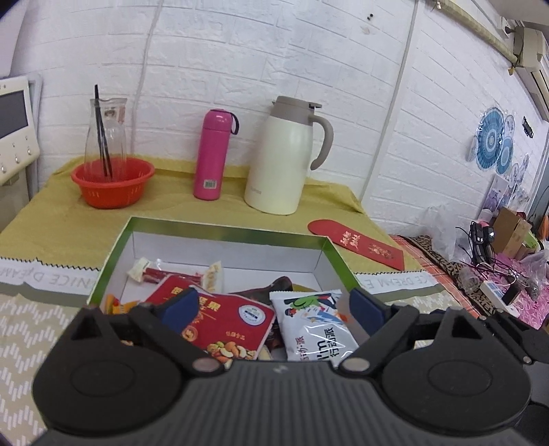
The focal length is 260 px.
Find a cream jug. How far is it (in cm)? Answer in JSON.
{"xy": [287, 158], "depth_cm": 52.3}
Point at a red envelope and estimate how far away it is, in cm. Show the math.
Pixel: (357, 244)
Opposite edges: (310, 221), (404, 263)
Size in the image = √((404 − 310)² + (263 − 221)²) = 103 px
True size ≈ 23.0 cm
Distance = focal length × true size ÷ size in the image = 260 × 23.0 ÷ 103 = 58.1 cm
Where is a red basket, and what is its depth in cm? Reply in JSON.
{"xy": [112, 186], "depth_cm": 36.5}
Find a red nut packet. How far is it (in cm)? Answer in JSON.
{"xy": [223, 323], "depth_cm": 22.6}
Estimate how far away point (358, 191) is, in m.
0.771
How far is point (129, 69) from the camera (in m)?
0.412
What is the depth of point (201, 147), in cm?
50.7
